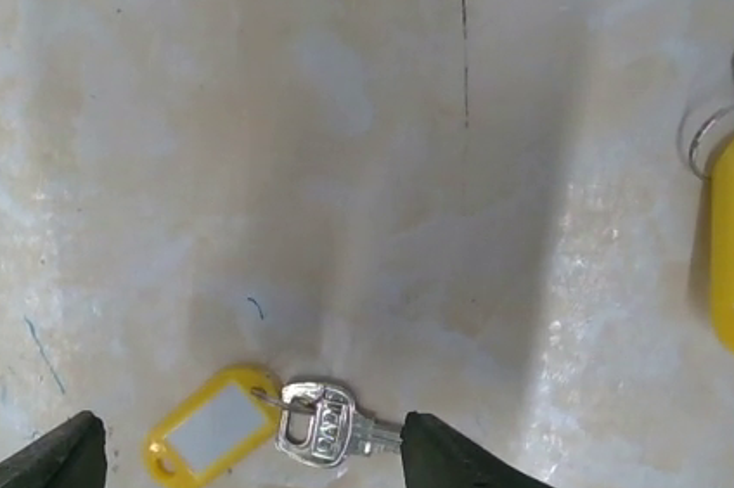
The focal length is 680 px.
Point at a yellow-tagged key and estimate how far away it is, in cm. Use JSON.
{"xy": [224, 421], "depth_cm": 18.7}
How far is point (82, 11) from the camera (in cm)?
16.1
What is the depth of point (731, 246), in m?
0.136
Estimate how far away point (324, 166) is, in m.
0.159
